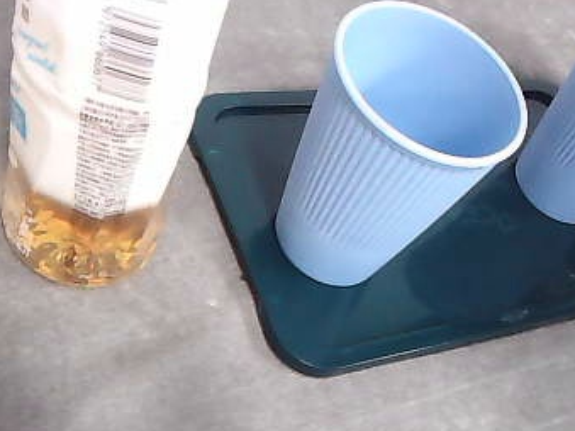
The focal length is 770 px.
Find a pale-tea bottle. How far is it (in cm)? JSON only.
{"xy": [114, 80], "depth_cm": 23.0}
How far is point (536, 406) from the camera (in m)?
0.384
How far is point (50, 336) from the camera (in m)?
0.314
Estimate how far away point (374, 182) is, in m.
0.299
